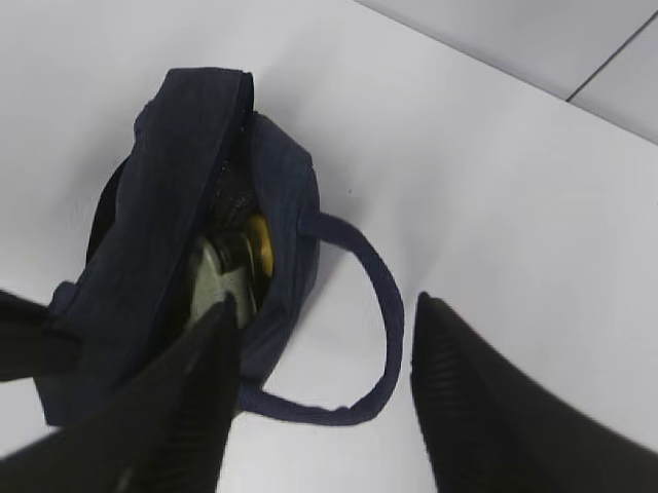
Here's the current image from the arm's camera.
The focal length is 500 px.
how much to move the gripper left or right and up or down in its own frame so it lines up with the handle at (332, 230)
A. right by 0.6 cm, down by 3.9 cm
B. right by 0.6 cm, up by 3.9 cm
A. right by 0.6 cm, down by 3.9 cm

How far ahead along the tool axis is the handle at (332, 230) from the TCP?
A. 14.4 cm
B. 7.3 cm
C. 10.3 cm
A. 14.4 cm

